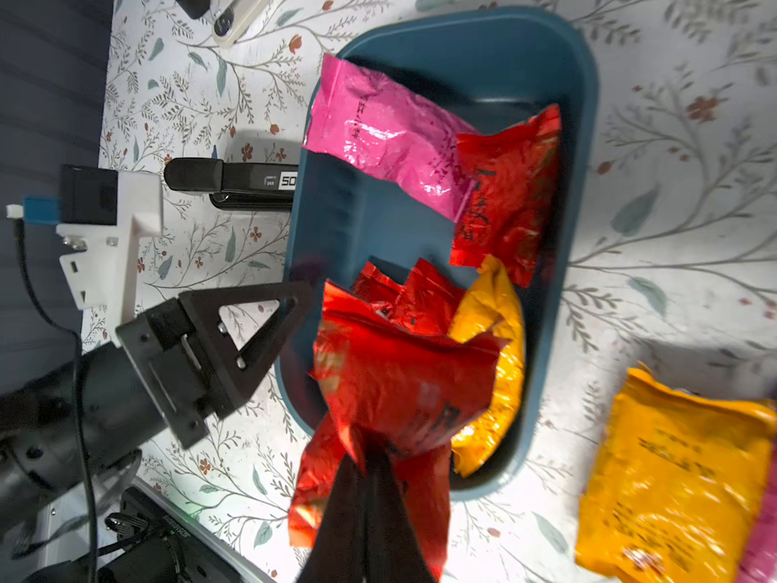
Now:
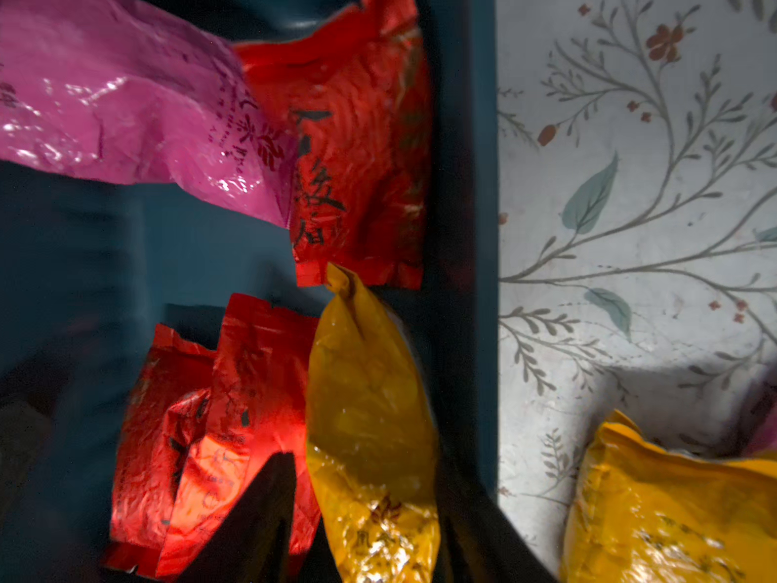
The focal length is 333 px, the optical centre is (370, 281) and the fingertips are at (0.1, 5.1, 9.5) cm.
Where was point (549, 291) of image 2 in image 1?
[598, 275]
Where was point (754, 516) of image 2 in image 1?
[729, 435]
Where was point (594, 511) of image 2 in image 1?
[610, 429]
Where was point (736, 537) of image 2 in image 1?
[712, 446]
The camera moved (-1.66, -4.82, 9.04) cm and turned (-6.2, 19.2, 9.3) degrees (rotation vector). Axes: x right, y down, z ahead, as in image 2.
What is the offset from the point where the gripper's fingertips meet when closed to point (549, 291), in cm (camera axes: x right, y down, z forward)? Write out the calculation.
Same point in image 1: (598, 275)
Lens distortion: small
Corrected for the turn = (598, 275) rotated by (6.2, -19.2, -9.3) degrees = (457, 218)
Shift in x = 457 - 549 = -92 px
Pixels from centre = 457 - 370 = 87 px
Depth = (focal length * move right - pixels from centre * move ahead) / shift = (333 * (-1.66) - 87 * 9.04) / (-92) = (-552.78 - 786.48) / (-92) = -1339.26 / (-92) = 14.6 cm
Right of the camera = (x - centre x) * depth / focal length = (549 - 370) * 14.6 / 333 = 7.8 cm
Down from the camera = (y - centre y) * depth / focal length = (291 - 281) * 14.6 / 333 = 0.4 cm
Offset = (right, down, depth) - fingertips = (7.8, 0.4, 14.6) - (0.1, 5.1, 9.5) = (7.7, -4.7, 5.1) cm
Between the fingers? no
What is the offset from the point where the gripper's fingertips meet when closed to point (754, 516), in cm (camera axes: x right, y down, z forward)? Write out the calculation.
Same point in image 1: (729, 435)
Lens distortion: small
Corrected for the turn = (729, 435) rotated by (6.2, -19.2, -9.3) degrees = (552, 327)
Shift in x = 552 - 754 = -202 px
Pixels from centre = 552 - 370 = 182 px
Depth = (focal length * move right - pixels from centre * move ahead) / shift = (333 * (-1.66) - 182 * 9.04) / (-202) = (-552.78 - 1645.28) / (-202) = -2198.06 / (-202) = 10.9 cm
Right of the camera ~ 12.6 cm
Down from the camera ~ 7.2 cm
Offset = (right, down, depth) - fingertips = (12.6, 7.2, 10.9) - (0.1, 5.1, 9.5) = (12.5, 2.1, 1.4) cm
Between the fingers? no
